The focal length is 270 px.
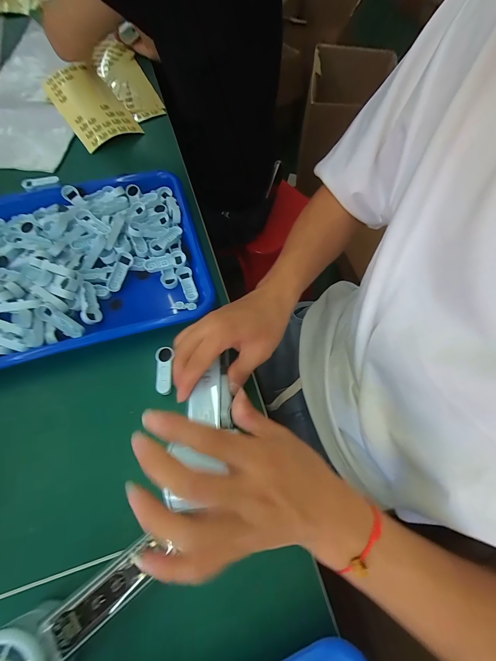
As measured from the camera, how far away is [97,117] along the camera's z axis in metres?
0.429

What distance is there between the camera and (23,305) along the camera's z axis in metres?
0.288

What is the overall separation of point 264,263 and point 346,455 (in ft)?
1.829

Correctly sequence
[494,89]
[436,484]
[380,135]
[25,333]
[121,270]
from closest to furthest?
[494,89] → [436,484] → [380,135] → [25,333] → [121,270]

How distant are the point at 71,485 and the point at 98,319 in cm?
16.8

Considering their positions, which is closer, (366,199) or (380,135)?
(380,135)

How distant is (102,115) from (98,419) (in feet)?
1.535

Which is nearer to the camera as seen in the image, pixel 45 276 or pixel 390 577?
pixel 390 577

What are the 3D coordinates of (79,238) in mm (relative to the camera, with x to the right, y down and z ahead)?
(-202, -110, 324)

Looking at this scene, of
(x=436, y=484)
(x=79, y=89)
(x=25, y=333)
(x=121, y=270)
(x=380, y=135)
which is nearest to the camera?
(x=436, y=484)

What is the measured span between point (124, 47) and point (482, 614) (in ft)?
2.922

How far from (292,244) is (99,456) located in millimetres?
299

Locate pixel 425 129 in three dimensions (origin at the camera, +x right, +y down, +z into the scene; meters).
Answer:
(0.141, -0.160, 0.215)

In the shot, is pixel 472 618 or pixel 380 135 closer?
pixel 472 618

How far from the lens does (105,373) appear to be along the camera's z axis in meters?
0.292

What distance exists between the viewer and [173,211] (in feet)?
1.163

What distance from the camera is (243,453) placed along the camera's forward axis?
16.1cm

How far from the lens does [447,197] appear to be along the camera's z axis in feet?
0.612

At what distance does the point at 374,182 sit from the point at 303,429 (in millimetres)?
295

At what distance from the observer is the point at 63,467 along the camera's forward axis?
0.841 ft

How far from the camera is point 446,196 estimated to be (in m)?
0.187

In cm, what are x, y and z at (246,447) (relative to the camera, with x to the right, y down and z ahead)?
(-0.1, 7.1, 16.3)

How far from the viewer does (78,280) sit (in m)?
0.318
